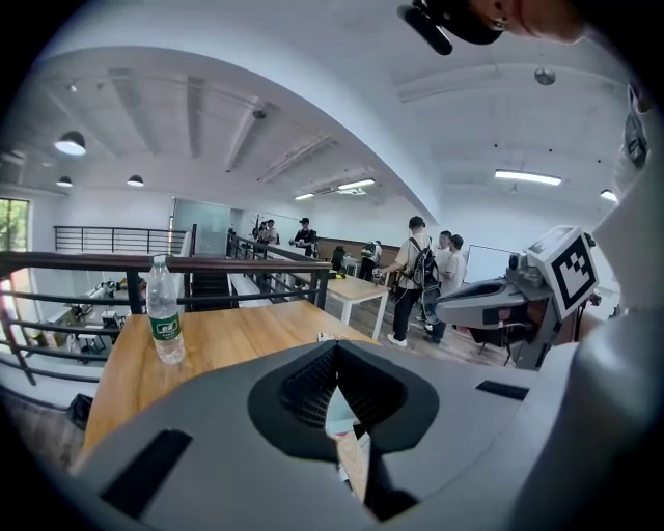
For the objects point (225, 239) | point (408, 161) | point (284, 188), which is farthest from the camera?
point (284, 188)

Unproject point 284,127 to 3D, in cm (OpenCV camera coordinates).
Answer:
(-102.0, -299.9, 269.3)

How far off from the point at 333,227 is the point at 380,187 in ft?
7.414

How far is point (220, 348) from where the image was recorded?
44.0 centimetres

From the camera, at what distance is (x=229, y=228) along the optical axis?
5167 millimetres

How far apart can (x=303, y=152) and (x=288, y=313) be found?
153.78 inches

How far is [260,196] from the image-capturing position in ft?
18.222

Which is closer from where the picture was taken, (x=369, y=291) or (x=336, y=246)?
(x=369, y=291)

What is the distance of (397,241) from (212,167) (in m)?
6.493

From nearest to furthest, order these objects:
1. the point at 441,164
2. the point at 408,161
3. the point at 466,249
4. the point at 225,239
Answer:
the point at 408,161, the point at 441,164, the point at 466,249, the point at 225,239

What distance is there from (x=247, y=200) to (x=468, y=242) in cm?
703.8

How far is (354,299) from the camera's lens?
1.329m

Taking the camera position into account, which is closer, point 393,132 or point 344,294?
point 344,294

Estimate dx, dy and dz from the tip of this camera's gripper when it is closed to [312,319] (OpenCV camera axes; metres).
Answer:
(-0.107, 0.239, 0.684)

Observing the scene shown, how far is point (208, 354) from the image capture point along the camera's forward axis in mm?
396

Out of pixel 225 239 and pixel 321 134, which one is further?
pixel 225 239

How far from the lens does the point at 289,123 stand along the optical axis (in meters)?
2.587

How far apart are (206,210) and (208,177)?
44.32 inches

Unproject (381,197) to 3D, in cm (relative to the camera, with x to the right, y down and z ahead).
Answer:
(158.3, -214.2, 466.8)

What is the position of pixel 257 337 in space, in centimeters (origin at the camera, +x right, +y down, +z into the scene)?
(-29.5, 29.3, 56.1)

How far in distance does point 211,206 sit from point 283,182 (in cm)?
285.9

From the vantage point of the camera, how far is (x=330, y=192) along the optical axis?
14.865 feet

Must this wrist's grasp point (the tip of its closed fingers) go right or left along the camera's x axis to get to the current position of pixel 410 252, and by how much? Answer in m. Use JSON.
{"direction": "right", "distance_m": 0.912}

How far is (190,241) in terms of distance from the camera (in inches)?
157.31

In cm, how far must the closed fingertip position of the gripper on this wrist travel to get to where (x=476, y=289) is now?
19.6

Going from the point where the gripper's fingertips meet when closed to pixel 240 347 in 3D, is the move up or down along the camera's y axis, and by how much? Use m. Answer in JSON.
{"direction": "down", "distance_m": 0.246}

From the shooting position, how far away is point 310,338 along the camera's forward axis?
0.627 metres
